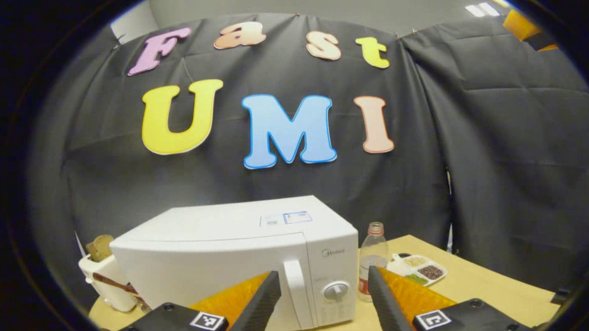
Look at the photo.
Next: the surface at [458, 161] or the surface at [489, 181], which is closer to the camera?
The surface at [489, 181].
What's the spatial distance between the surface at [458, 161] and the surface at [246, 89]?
100.3cm.
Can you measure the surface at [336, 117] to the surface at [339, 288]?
75.5cm.
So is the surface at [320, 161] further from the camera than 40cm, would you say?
Yes.
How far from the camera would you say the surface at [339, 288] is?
23.9cm.
